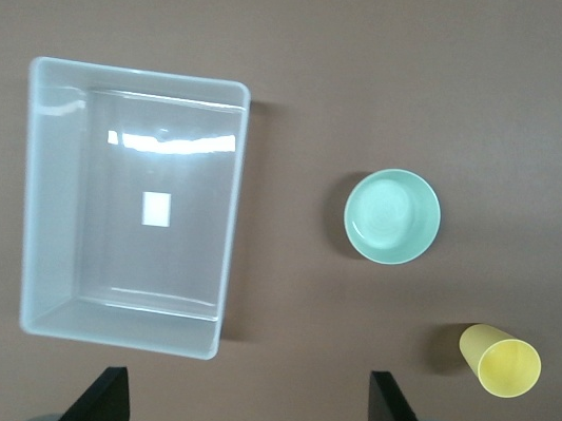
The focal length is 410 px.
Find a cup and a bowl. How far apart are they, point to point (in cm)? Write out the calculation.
Cup: pixel (502, 361), depth ≈ 54.3 cm
Bowl: pixel (393, 214), depth ≈ 55.5 cm
Gap in the image plane ≈ 24.3 cm
Depth gap = 55.5 − 54.3 = 1.2 cm
Straight-line distance = √(gap in the image plane² + depth gap²) = √(24.3² + 1.2²) = 24.3 cm
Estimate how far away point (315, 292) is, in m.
0.576
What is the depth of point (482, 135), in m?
0.539
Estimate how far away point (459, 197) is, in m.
0.552
